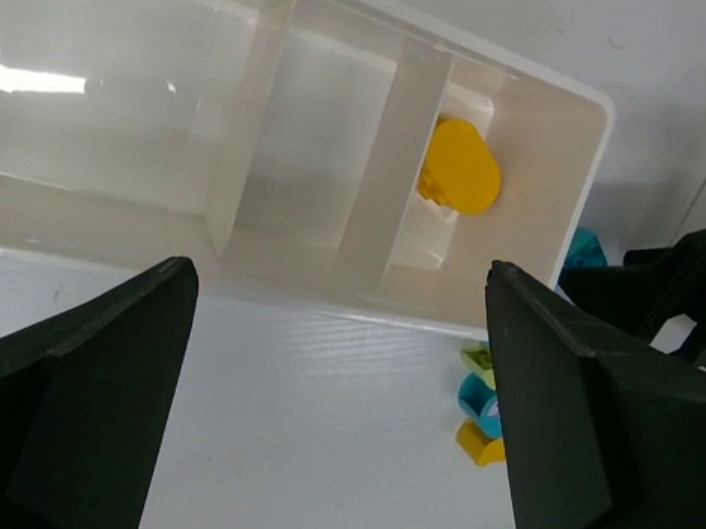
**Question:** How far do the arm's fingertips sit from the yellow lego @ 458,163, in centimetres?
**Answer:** 21.5 centimetres.

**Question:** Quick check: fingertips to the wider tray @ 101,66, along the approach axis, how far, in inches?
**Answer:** 6.4 inches.

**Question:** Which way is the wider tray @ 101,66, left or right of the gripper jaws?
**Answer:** Left.

